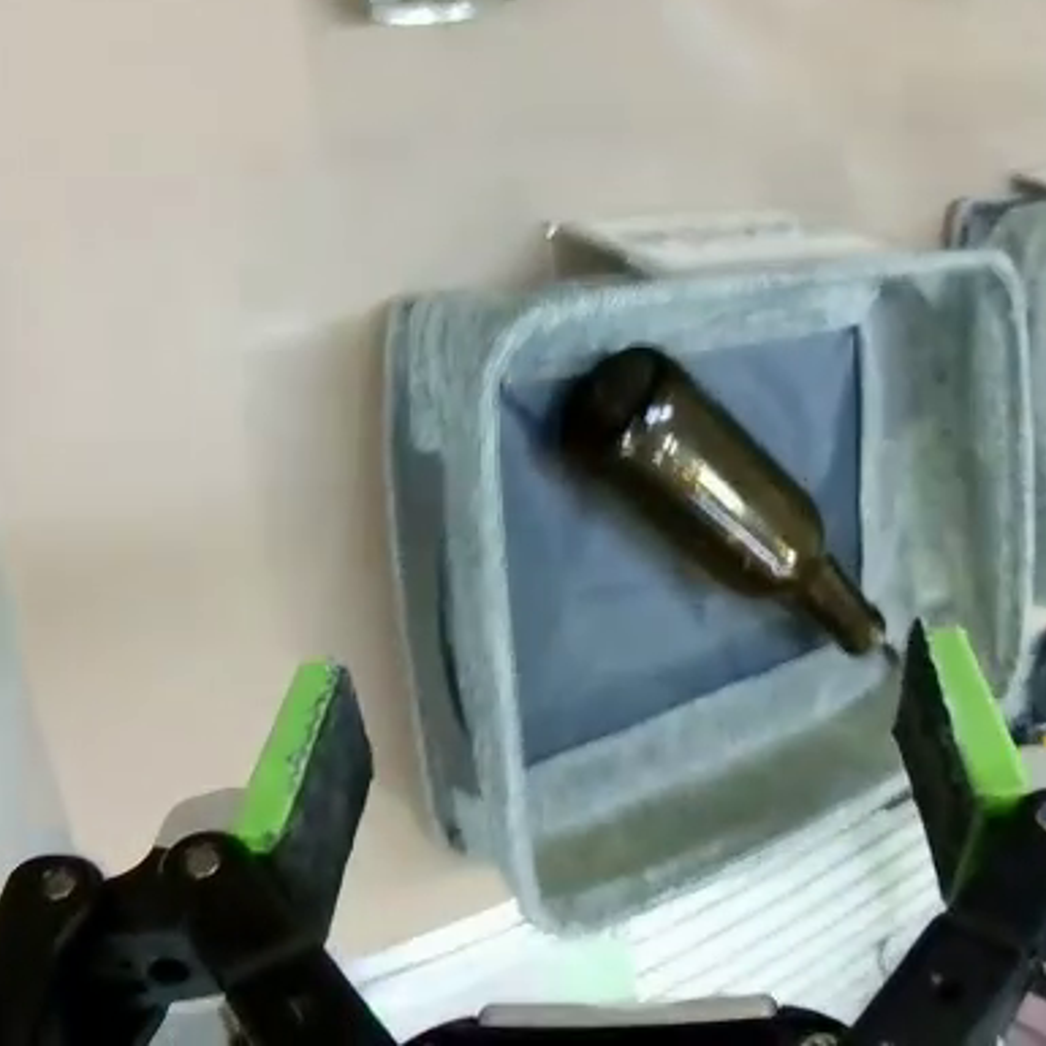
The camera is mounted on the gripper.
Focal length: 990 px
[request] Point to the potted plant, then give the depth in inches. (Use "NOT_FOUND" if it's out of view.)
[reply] NOT_FOUND
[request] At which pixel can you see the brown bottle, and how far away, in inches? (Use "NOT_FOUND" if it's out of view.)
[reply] [718, 503], 14.5 inches
